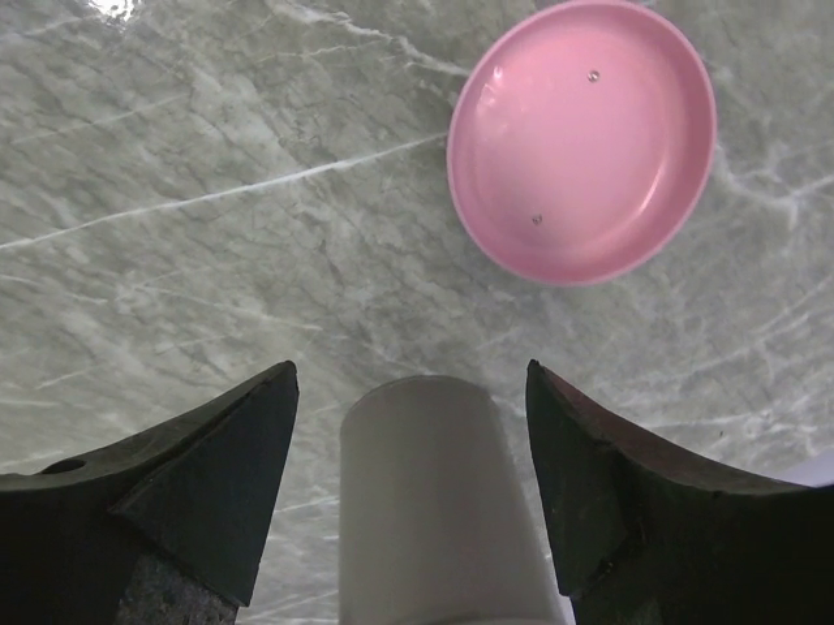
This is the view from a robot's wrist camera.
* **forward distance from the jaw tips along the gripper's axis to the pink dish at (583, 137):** 123 millimetres
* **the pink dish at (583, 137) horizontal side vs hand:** Right
